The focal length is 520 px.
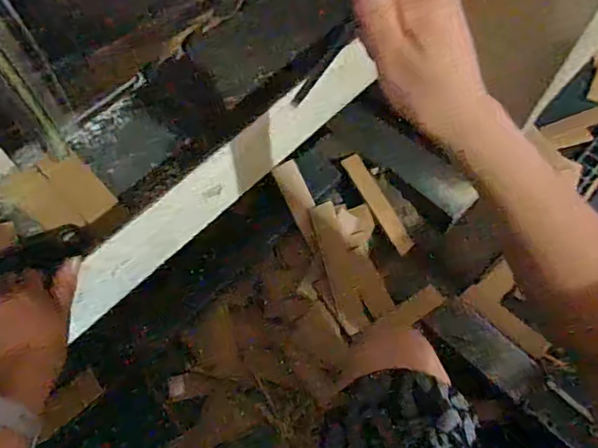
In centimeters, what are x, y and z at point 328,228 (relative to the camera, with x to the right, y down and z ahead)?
(4.8, 0.7, 86.2)

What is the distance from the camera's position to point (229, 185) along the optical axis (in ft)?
1.916

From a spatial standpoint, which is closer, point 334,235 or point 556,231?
point 556,231

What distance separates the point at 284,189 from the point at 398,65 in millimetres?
562

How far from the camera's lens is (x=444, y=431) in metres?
0.548

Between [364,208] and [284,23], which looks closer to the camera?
[284,23]

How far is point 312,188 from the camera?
34.69 inches

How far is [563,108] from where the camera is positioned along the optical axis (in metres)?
1.090

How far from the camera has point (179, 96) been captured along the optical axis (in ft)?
1.933

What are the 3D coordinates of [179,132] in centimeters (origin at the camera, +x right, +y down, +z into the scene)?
(-13.5, -10.4, 59.6)

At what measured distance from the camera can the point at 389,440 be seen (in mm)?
546

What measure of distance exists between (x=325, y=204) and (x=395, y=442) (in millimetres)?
415

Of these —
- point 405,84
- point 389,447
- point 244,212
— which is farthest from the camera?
point 244,212

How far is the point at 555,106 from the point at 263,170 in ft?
2.537

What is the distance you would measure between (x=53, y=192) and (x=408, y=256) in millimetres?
550

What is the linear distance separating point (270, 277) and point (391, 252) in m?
0.209

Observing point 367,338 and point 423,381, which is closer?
point 423,381

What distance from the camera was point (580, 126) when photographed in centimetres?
107.8

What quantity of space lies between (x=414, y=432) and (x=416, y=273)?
0.377 m

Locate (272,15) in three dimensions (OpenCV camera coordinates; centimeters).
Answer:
(-2.8, -22.2, 55.8)

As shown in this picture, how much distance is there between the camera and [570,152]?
42.13 inches

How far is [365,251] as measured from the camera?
0.873 meters

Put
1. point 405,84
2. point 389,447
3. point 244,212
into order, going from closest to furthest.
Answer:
point 405,84
point 389,447
point 244,212
